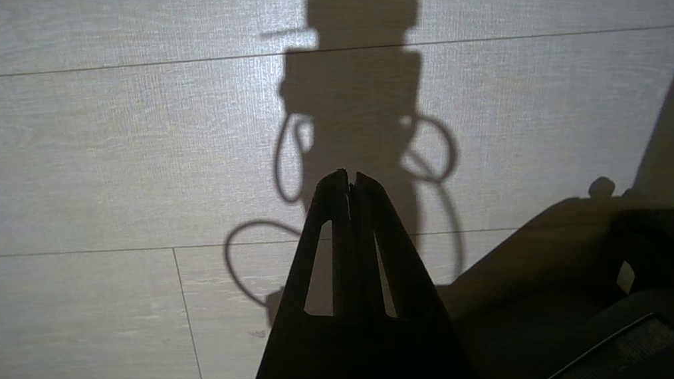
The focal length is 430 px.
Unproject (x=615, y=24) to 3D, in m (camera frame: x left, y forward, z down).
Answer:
(-0.258, 0.418, -0.152)

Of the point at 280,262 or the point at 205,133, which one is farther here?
the point at 280,262

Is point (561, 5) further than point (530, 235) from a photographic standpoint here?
No

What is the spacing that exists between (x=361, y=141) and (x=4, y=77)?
362 millimetres

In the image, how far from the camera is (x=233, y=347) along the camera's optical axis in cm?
52.6

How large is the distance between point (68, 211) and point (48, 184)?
34mm

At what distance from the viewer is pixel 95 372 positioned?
53.3 centimetres

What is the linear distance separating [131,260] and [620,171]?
0.54m

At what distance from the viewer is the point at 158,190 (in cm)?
45.2

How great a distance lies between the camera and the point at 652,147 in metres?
0.46

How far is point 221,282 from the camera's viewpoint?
0.49 meters

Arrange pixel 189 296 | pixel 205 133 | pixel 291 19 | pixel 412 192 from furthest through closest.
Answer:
pixel 189 296 > pixel 412 192 > pixel 205 133 > pixel 291 19

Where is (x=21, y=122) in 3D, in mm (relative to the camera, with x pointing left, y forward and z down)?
(324, 424, -69)

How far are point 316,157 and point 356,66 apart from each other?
9.9 cm

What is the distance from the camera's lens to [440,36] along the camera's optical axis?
415mm

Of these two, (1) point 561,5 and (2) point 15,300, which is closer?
(1) point 561,5

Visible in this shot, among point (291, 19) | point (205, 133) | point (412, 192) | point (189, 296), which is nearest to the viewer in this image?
point (291, 19)

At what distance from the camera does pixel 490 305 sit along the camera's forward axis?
516 mm

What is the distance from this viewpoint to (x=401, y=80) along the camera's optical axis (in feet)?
1.40

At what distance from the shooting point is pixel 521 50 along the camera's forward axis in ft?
1.39

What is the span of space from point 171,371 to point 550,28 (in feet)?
1.89

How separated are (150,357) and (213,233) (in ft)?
0.66

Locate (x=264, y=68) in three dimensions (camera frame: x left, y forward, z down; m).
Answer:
(0.071, 0.417, -0.117)
